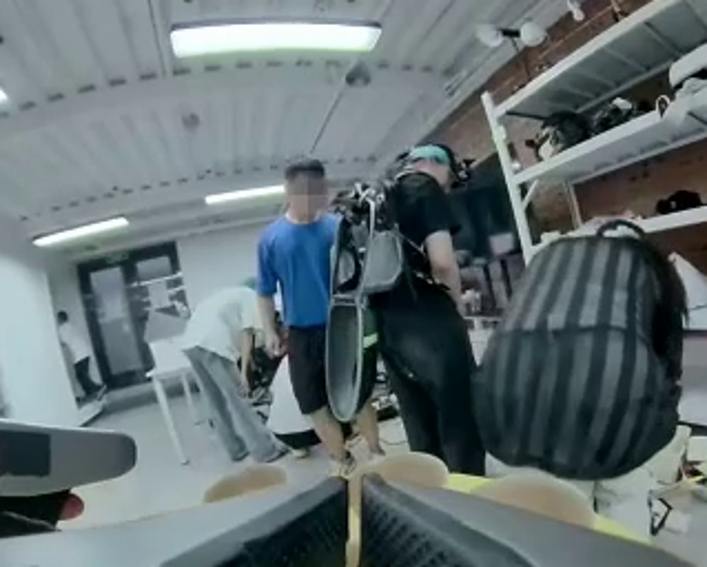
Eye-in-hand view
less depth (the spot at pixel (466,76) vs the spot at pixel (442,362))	The spot at pixel (442,362).
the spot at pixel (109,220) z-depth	3.58 metres.
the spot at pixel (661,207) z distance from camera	1.19 metres.
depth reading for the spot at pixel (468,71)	2.75 metres.
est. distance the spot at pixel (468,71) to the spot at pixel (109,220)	4.23 metres.
